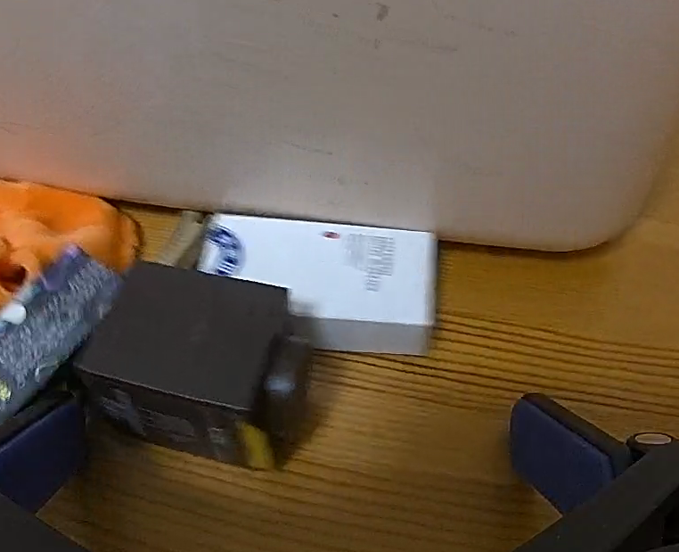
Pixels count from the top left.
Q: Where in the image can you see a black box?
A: (196, 360)
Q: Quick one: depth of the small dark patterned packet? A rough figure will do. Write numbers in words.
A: six inches
